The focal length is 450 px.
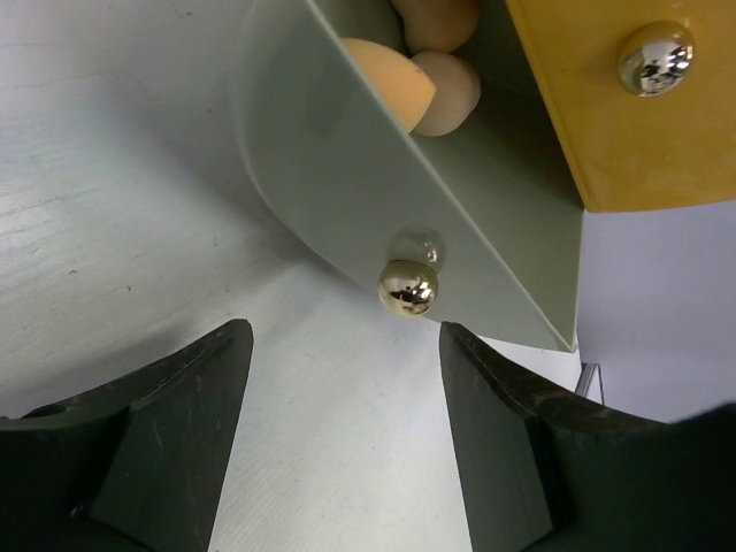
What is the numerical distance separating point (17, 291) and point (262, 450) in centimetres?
10.8

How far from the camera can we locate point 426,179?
0.120 m

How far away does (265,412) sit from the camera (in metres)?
0.188

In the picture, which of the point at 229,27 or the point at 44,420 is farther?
the point at 229,27

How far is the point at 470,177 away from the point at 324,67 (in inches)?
6.83

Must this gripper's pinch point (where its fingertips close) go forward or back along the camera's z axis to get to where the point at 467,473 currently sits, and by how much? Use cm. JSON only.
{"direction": "back", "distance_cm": 3.9}

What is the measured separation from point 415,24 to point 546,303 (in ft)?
0.505

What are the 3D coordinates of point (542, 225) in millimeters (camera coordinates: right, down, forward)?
(101, -30, 249)

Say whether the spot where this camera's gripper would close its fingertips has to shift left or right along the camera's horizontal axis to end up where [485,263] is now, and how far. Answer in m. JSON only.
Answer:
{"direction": "right", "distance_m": 0.049}

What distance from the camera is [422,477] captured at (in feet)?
0.949

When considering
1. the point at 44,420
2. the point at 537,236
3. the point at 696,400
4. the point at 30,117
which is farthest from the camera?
the point at 696,400

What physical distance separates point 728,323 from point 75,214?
0.740 m

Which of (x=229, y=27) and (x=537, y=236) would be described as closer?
(x=229, y=27)

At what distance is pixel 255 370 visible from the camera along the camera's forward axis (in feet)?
0.607

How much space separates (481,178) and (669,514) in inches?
8.99

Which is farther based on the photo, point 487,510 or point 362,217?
point 362,217

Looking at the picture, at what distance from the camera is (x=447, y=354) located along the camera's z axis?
0.441 feet

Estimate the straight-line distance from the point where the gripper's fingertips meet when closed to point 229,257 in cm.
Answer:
5.8

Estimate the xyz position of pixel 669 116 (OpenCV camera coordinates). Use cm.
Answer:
(12.4, -6.5, 17.8)

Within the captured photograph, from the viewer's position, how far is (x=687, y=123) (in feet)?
0.588

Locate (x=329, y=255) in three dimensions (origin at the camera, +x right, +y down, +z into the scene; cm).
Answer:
(-1.2, -1.0, 18.6)

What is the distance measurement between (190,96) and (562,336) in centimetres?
19.3

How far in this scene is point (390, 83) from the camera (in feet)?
0.436

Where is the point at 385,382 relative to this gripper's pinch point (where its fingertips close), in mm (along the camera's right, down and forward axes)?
(21, 42, 109)

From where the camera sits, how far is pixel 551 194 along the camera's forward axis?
255mm

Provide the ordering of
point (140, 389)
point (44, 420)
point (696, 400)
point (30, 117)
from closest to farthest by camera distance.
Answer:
point (44, 420), point (140, 389), point (30, 117), point (696, 400)

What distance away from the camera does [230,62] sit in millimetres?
177
